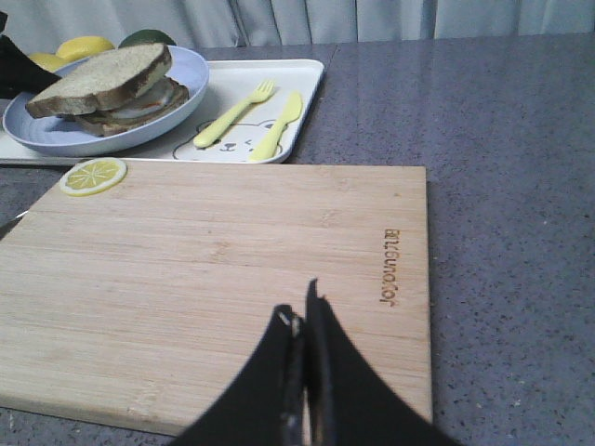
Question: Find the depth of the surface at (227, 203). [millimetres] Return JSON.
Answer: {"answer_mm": 369}

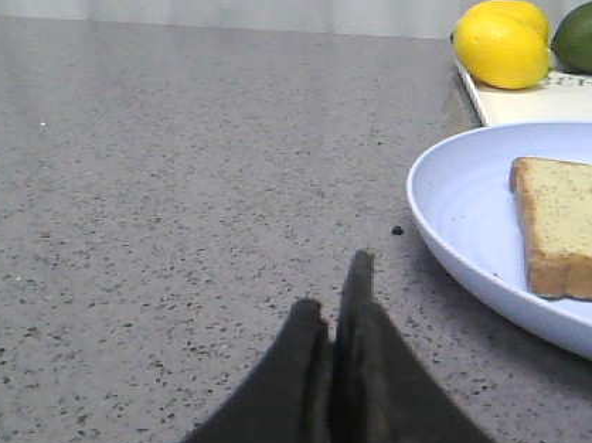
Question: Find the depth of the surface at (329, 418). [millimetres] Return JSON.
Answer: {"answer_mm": 108}

